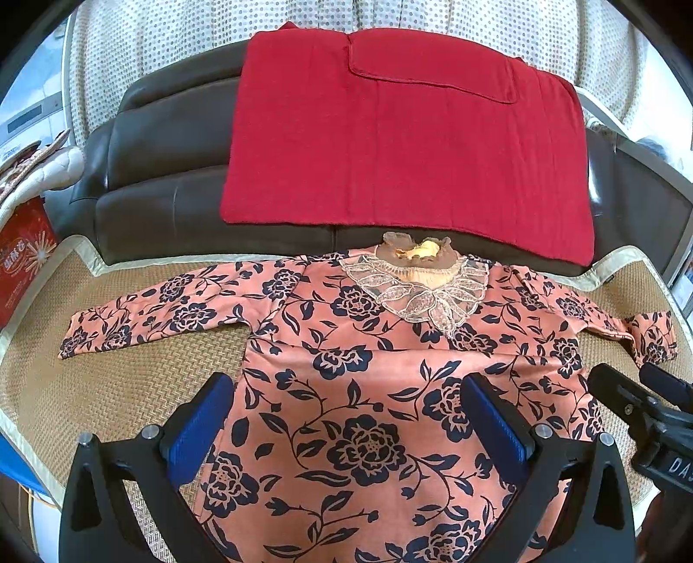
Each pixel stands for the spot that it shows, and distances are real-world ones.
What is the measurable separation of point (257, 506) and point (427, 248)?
42.4 centimetres

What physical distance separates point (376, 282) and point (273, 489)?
0.295m

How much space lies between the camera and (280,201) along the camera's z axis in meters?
0.448

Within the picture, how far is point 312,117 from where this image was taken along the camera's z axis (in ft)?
1.345

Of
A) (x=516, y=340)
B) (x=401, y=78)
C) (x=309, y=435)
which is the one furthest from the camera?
(x=401, y=78)

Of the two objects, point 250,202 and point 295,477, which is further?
point 250,202

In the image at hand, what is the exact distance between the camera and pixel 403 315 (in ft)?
1.053

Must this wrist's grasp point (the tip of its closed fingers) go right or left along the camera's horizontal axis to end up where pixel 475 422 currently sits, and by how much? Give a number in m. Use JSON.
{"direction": "right", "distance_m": 0.053}

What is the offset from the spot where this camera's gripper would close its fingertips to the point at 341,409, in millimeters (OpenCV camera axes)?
(-2, 69, 97)

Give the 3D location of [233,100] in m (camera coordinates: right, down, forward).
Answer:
(-0.220, -0.388, 0.397)

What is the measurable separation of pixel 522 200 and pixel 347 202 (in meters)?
0.347

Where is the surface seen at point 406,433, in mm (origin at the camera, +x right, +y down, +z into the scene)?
(54, 120, 205)

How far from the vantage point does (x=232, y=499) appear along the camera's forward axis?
162mm

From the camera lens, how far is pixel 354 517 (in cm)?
15.5

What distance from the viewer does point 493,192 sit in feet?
1.377

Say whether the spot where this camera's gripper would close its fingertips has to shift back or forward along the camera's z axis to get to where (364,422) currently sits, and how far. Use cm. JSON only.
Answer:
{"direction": "forward", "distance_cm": 8.7}

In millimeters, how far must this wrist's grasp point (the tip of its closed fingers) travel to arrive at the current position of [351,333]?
170

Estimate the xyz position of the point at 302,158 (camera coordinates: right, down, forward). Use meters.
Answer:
(-0.074, -0.242, 0.428)

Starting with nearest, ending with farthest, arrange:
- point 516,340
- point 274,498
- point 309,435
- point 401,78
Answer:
point 274,498 → point 309,435 → point 516,340 → point 401,78

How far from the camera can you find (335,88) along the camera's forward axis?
39.5 cm

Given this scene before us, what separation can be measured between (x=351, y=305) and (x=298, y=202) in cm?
22.5

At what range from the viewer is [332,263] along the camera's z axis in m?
0.431

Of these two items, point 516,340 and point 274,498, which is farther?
point 516,340

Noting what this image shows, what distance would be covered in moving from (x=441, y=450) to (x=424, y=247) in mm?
324

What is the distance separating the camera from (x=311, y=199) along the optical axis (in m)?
0.448

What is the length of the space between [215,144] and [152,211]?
199 millimetres

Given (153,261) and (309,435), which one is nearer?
(309,435)
